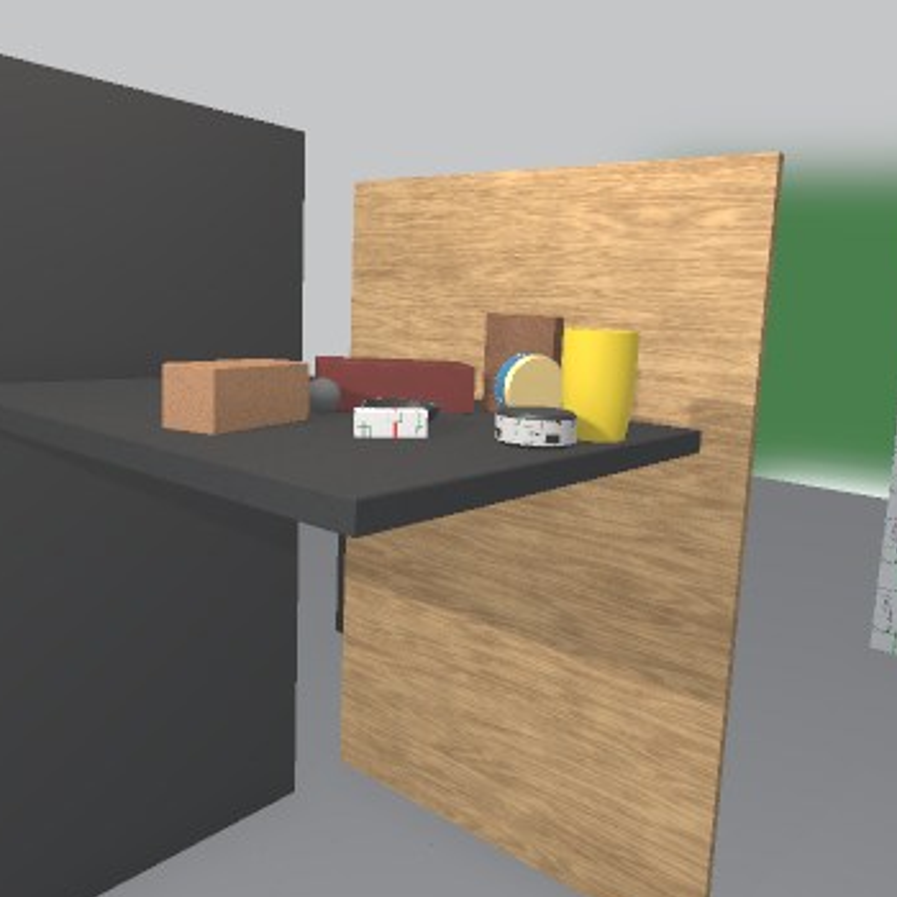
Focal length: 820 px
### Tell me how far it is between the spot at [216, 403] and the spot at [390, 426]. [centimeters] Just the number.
17.0

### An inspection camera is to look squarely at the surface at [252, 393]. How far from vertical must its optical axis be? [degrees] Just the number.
90

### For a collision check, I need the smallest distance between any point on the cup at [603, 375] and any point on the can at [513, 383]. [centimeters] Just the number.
5.6

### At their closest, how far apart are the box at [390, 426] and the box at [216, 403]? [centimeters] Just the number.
9.7

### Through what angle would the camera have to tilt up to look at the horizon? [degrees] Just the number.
10

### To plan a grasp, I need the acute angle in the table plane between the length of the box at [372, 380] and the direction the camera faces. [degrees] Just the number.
78

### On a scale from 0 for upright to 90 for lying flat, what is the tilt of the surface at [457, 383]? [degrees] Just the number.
0

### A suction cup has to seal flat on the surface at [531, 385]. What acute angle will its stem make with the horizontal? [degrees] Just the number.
0

